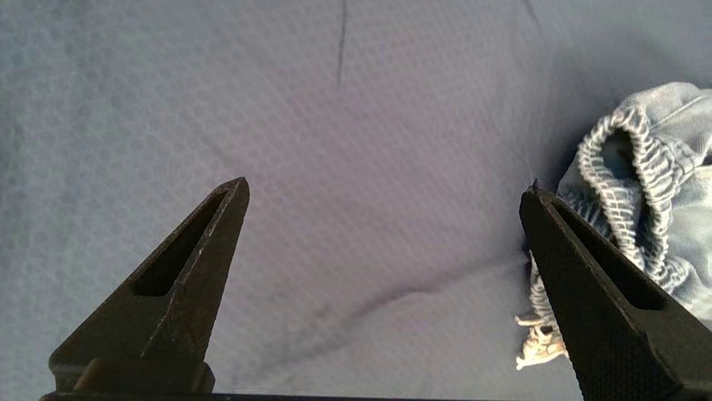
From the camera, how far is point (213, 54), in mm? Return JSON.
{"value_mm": 202}
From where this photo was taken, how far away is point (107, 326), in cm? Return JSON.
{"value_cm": 6.7}
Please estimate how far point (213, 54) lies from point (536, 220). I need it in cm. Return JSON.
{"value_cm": 18.6}
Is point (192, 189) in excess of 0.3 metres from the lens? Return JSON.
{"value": false}
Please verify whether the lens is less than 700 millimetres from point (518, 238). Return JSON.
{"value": true}
